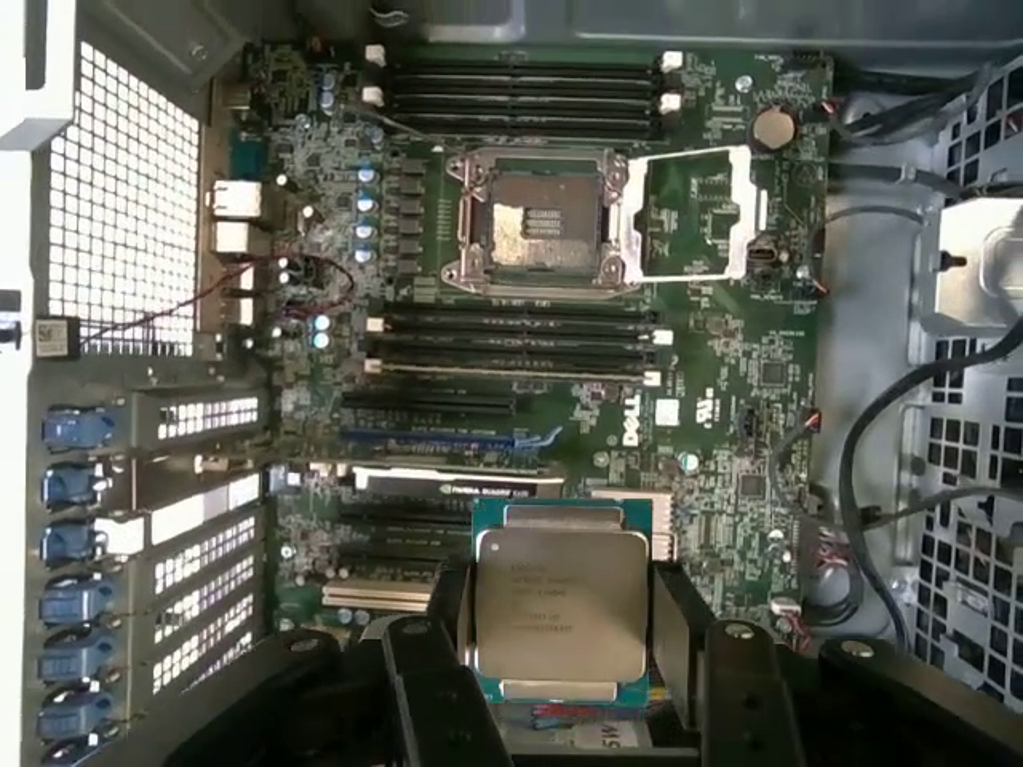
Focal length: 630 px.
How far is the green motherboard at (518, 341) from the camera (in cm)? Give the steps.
Physical size ≈ 28.4 cm
Endpoints: (274, 341), (816, 341)
Size in the image = 816 - 274 = 542 px
Distance from the camera = focal length · physical size / size in the image = 630 · 28.4 / 542 = 33.0 cm
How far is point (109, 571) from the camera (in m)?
0.229
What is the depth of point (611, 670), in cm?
15.8
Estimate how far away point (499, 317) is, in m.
0.328
